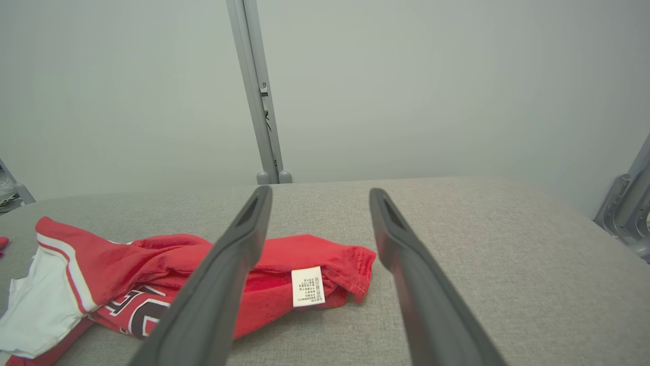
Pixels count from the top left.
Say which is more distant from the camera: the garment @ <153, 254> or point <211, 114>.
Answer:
Point <211, 114>.
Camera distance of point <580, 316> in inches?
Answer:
8.1 in.
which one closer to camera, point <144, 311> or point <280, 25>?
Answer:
Point <144, 311>.
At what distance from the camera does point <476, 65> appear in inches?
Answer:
22.5 in.
